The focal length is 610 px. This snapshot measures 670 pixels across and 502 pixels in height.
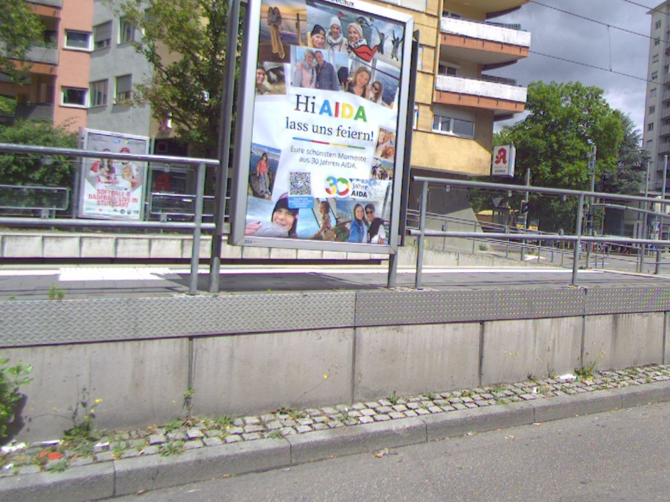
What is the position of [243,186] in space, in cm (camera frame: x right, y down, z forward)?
(-64, -44, 447)

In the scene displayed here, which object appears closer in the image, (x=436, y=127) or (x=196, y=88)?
(x=196, y=88)

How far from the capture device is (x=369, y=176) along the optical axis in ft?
16.0

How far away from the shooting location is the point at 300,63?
4.59 meters

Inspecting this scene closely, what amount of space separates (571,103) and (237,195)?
3614 cm

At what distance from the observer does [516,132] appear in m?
37.6

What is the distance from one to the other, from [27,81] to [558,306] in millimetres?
34772

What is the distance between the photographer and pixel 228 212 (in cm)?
433

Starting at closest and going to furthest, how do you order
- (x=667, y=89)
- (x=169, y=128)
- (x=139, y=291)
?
(x=139, y=291), (x=667, y=89), (x=169, y=128)

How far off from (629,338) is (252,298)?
155 inches

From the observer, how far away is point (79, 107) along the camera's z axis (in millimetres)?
33231

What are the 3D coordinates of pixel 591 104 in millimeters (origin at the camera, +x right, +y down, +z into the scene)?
(16237, -8933, 36935)

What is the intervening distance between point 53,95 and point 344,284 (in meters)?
32.5

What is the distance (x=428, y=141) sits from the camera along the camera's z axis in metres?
30.0

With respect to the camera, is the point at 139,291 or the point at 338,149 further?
the point at 338,149

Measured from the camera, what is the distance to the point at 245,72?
4.39 m

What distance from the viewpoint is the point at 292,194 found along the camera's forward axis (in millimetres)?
4638

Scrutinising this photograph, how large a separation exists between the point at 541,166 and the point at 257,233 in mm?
34688

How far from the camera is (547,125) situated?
38.7 m

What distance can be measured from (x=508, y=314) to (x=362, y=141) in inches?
77.4

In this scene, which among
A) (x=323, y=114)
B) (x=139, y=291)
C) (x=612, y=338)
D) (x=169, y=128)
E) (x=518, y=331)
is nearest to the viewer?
(x=139, y=291)

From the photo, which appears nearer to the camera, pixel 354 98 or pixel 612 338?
pixel 354 98

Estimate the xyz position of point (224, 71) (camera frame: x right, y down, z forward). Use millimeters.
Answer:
(-768, -1218, 4430)
